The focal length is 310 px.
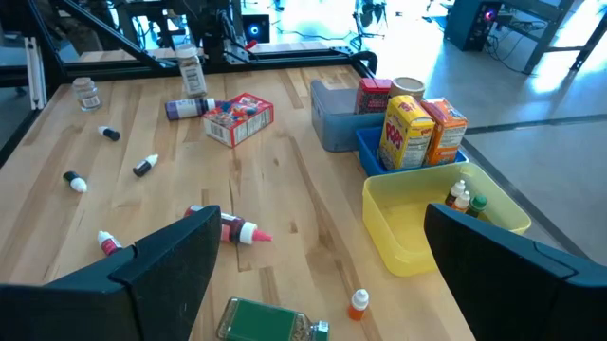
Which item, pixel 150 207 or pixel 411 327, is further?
pixel 150 207

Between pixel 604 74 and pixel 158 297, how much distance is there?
4210 mm

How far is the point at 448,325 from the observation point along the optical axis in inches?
13.43

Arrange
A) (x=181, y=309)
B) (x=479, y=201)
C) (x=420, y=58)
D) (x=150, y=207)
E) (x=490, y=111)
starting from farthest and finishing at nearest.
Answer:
1. (x=420, y=58)
2. (x=490, y=111)
3. (x=150, y=207)
4. (x=479, y=201)
5. (x=181, y=309)

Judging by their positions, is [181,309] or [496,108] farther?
[496,108]

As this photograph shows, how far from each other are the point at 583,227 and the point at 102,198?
2.03 metres

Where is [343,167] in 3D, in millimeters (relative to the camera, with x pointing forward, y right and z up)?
(537, 75, 2)

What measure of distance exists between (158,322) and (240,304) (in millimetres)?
263

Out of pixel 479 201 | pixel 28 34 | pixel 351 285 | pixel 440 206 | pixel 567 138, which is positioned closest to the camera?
pixel 440 206

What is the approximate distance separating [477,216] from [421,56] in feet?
10.30

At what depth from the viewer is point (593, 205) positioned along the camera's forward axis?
64.75 inches

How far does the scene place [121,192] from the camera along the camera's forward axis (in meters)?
0.47

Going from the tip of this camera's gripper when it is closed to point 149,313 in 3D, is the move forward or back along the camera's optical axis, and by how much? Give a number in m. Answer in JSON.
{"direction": "back", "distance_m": 0.045}

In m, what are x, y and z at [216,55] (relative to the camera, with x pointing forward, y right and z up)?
(0.757, -0.207, 0.279)

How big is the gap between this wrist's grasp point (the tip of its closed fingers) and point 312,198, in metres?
0.37

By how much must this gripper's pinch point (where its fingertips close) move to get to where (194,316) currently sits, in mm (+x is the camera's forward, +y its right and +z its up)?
(-22, -41, -24)

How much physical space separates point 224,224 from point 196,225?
1.055ft

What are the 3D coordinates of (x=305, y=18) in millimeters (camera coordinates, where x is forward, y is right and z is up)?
(3564, 59, 1745)

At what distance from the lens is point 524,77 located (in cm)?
285.8

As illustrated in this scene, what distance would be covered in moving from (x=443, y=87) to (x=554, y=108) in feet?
2.78

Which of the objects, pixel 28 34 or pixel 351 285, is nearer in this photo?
pixel 351 285

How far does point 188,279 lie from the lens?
0.267ft

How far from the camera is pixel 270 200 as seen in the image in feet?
1.55

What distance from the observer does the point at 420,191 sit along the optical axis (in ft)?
1.53

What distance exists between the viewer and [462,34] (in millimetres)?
3243

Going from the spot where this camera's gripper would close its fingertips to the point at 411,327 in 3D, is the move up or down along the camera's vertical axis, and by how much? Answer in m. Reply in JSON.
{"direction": "down", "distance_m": 0.157}

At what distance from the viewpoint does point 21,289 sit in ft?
0.13
